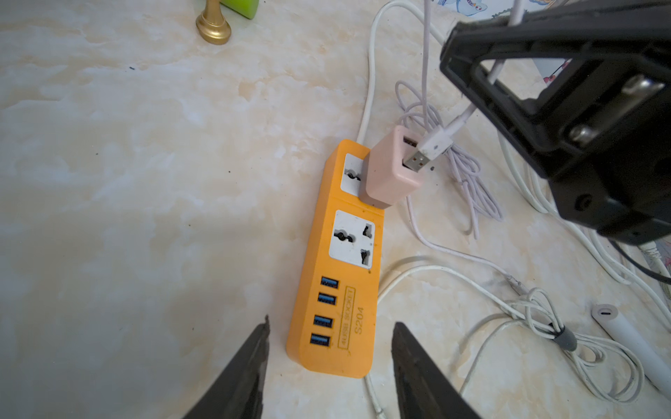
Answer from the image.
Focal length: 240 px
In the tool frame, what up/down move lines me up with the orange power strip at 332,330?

You'd move 39 millimeters down.

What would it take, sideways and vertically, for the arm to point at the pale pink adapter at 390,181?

Correction is 37 millimeters right and 32 millimeters up.

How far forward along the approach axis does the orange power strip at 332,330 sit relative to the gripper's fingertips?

About 31 millimeters, forward only.

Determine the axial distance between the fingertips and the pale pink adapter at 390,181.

Around 79 millimeters to go.

